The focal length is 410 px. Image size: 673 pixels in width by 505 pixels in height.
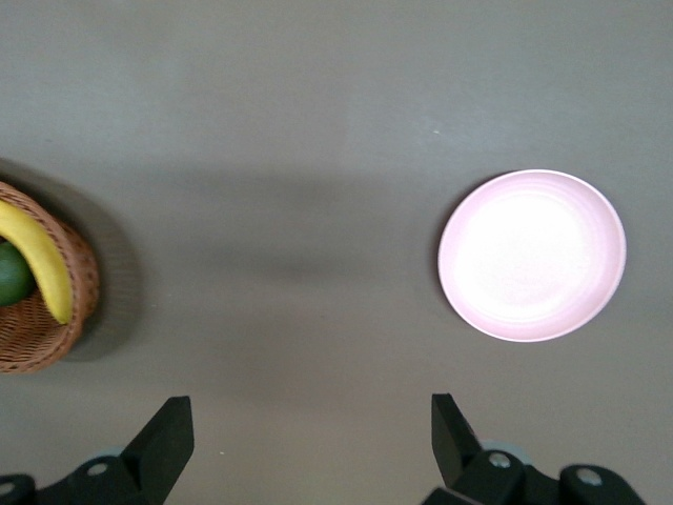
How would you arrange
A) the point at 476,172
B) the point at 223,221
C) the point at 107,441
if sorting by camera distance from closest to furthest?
the point at 476,172 < the point at 223,221 < the point at 107,441

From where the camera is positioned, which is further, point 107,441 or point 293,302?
point 107,441

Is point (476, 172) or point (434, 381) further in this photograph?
point (434, 381)

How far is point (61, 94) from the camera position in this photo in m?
0.50

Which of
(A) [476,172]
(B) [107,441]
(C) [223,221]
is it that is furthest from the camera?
(B) [107,441]

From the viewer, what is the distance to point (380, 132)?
463mm

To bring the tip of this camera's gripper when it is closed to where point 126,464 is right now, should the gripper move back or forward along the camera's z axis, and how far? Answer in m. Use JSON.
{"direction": "back", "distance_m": 0.052}

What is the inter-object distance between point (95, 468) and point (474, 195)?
424mm

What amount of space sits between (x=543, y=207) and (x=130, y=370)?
0.58 meters

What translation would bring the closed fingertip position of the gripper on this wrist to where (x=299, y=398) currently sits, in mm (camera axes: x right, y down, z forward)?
(-44, 138, 392)

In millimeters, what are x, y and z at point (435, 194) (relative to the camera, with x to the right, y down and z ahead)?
(112, -70, 471)

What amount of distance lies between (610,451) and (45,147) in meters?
0.82

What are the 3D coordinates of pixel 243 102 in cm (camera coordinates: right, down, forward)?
(-11.2, -17.7, 47.4)

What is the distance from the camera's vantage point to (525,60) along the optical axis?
0.43 m

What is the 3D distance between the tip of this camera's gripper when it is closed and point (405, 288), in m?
0.35

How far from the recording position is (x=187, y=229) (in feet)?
1.71

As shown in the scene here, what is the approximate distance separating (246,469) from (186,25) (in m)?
0.60

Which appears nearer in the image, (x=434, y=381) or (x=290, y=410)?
(x=434, y=381)

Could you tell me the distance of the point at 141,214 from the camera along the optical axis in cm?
52.2

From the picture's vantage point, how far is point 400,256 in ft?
1.62

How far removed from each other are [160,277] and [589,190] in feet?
1.73

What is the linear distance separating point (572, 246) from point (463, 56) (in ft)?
0.80

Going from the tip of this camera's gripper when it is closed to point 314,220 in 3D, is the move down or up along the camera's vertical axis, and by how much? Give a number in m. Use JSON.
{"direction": "up", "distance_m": 0.101}

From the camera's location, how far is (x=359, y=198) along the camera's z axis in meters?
0.48

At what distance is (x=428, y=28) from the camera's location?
0.43 m

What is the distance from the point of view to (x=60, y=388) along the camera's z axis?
1.981 feet

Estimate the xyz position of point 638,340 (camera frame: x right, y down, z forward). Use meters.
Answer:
(0.357, 0.103, 0.480)
